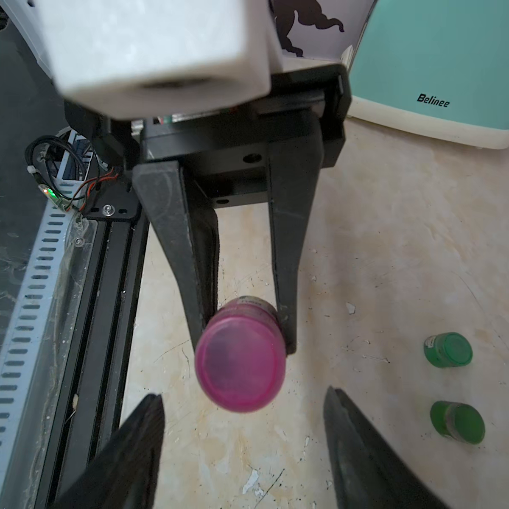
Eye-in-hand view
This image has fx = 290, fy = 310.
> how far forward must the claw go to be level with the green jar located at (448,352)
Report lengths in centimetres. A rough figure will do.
17 centimetres.
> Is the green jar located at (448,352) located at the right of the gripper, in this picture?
Yes.
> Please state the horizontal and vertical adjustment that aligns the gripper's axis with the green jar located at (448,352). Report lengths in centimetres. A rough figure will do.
Right: 22 centimetres, then down: 15 centimetres.
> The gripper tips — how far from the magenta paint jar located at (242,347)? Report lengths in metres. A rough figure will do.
0.02 metres.
